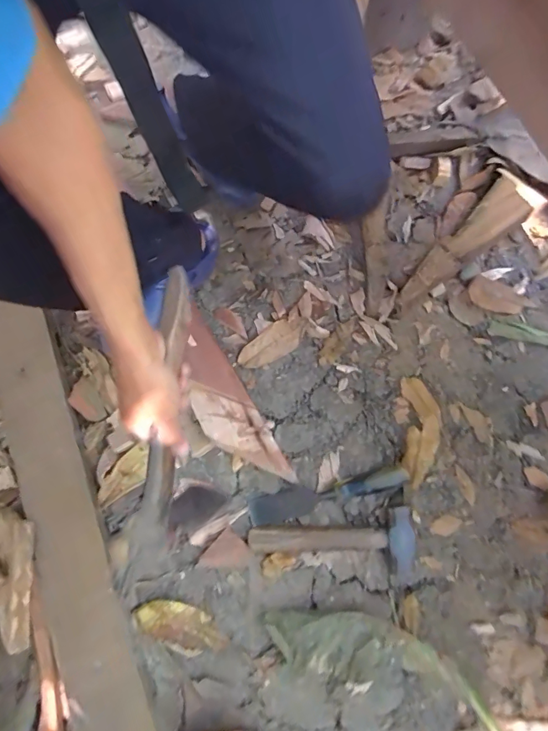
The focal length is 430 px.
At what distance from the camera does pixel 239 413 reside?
66.4 centimetres

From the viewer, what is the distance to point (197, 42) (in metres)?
0.41

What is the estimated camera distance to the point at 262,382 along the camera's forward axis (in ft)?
2.35

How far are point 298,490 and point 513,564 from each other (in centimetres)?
32.2

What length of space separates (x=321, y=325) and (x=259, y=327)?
10.6 cm

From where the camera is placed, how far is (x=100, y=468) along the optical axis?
662mm

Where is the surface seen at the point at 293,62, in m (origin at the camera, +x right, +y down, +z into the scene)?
(0.018, -0.282, 0.404)

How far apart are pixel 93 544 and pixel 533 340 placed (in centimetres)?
74.0

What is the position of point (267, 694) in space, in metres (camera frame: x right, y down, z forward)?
(-0.009, 0.449, 0.592)

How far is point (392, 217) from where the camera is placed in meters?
0.79

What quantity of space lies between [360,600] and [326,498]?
5.76 inches

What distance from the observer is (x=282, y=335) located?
2.381ft

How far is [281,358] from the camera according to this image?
72.3 centimetres

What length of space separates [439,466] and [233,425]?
321mm

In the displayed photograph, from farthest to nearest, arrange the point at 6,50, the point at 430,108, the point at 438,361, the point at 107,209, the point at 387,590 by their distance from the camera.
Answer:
the point at 430,108, the point at 438,361, the point at 387,590, the point at 107,209, the point at 6,50

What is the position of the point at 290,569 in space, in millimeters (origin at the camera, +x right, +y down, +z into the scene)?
(25, 295, 628)

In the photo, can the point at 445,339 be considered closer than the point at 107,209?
No

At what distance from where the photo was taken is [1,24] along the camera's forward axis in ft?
0.86

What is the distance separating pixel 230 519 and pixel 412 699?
1.117 feet

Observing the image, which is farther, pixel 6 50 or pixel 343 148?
pixel 343 148

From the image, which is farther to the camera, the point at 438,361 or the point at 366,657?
the point at 438,361

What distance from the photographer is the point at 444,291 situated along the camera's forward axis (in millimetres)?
748

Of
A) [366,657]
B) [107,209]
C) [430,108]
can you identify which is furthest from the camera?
[430,108]
